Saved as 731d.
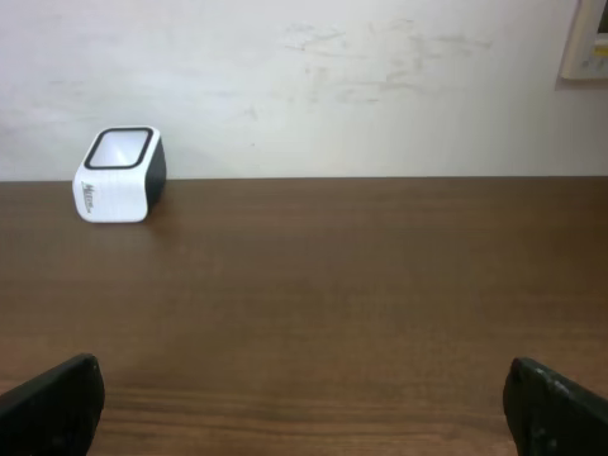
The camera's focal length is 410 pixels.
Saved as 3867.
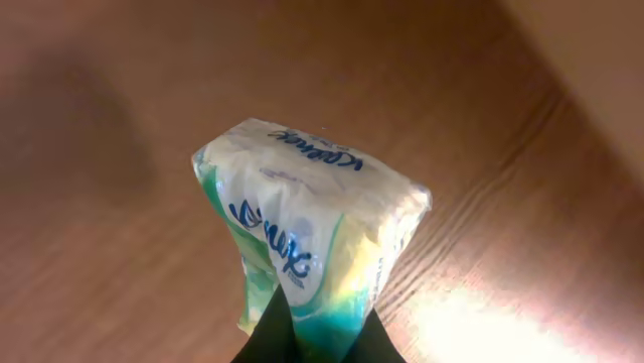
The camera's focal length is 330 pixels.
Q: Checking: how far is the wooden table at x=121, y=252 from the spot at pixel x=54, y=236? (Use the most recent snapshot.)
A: About 3.7cm
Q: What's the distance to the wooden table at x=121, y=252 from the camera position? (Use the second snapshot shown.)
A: About 19.7cm
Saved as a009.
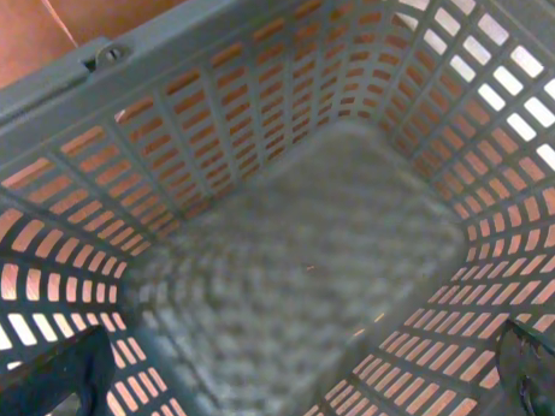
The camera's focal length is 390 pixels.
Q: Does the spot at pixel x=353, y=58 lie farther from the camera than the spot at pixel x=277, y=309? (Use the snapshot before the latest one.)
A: Yes
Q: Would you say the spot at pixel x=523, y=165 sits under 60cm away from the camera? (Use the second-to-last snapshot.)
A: Yes
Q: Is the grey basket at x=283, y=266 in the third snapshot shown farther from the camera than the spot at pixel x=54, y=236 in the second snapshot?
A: Yes
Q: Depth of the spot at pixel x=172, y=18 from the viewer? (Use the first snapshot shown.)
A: About 52.6cm
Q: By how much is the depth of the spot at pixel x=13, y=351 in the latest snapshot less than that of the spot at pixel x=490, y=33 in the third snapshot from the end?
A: 27.8cm
